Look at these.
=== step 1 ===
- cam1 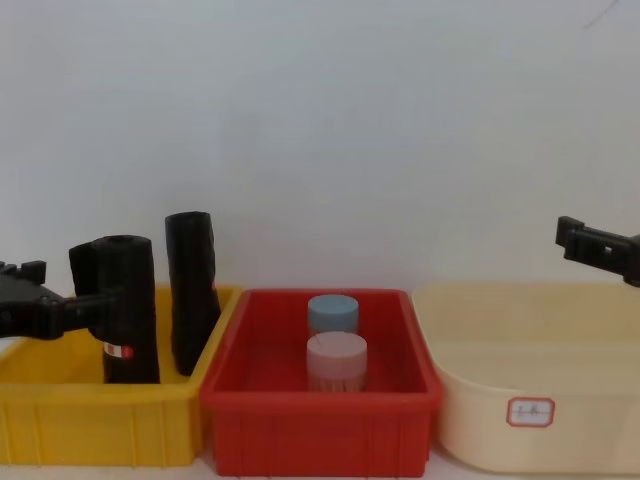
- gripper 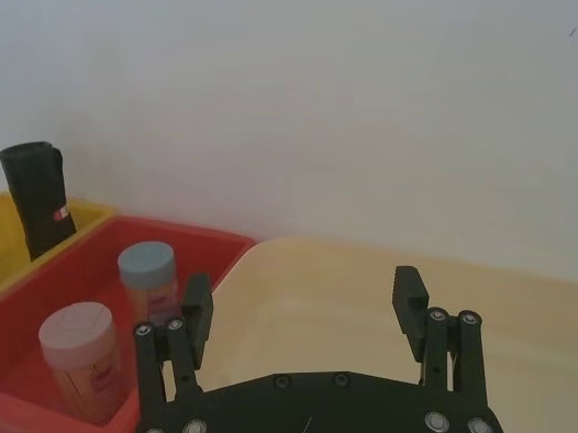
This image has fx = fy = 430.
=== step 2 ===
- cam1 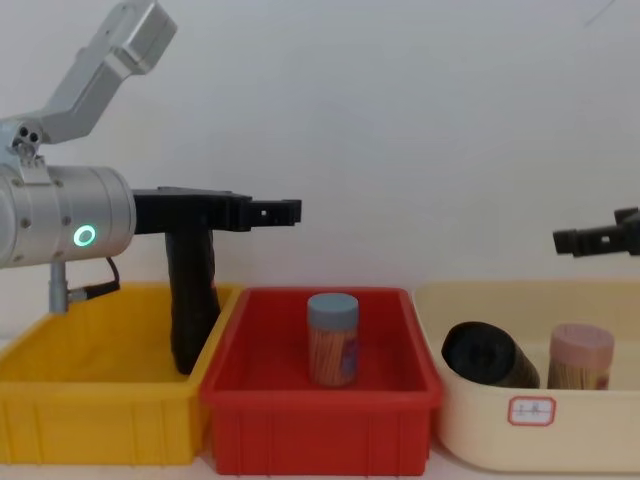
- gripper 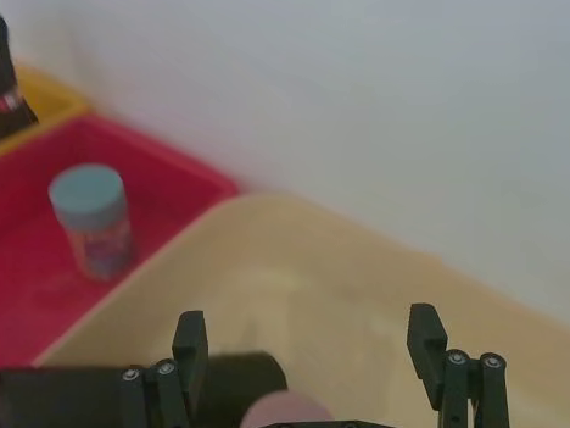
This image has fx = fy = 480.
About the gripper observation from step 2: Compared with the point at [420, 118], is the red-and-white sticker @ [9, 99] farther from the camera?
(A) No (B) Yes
B
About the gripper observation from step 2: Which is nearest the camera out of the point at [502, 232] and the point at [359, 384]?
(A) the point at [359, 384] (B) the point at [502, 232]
B
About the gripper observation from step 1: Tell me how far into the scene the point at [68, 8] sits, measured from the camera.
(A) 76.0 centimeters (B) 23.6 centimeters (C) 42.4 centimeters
C
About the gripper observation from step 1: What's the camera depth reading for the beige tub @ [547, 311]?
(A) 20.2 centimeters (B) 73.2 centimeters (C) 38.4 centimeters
C
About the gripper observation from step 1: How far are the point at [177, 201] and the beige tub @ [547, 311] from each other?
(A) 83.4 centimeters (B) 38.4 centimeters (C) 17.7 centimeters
B
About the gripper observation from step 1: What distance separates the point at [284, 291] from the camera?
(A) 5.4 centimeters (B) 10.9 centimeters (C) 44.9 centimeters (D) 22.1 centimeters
C
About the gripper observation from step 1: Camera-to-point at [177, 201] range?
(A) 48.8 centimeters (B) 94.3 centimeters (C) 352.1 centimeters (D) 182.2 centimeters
A
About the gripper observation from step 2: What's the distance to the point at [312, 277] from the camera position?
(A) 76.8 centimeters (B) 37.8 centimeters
B
